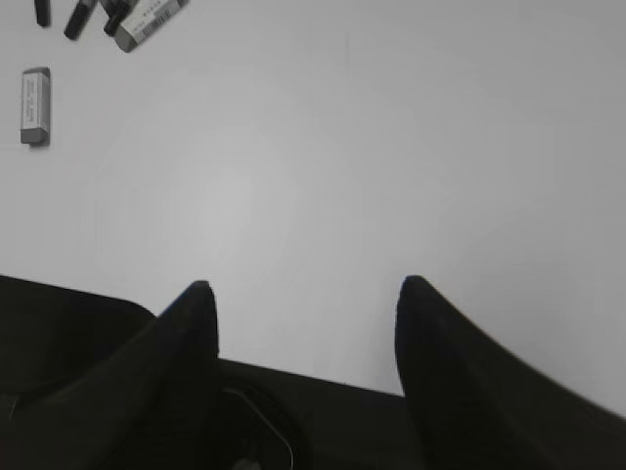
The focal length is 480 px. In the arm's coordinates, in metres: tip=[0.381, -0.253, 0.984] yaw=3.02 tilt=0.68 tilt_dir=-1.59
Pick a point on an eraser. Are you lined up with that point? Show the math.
Eraser: pixel (34, 104)
Spot straight below the gripper: (330, 330)
Offset right in the image ≈ -0.200 m
Offset up in the image ≈ 0.155 m
Image right, in the arm's axes = (cos(yaw), sin(yaw)) = (cos(3.02), sin(3.02)) = (-0.993, 0.121)
Image up, in the arm's axes = (-sin(yaw), cos(yaw)) = (-0.121, -0.993)
Move = offset right × image right + offset up × image up = -0.200 × (-0.993, 0.121) + 0.155 × (-0.121, -0.993) = (0.180, -0.178) m
Goal = tip + move = (0.381, -0.253) + (0.180, -0.178) = (0.561, -0.431) m
Length of the move = √(0.180² + (-0.178)²) = 0.253 m
Lined up (within 0.02 m)? 0.253 ≥ 0.02, so no
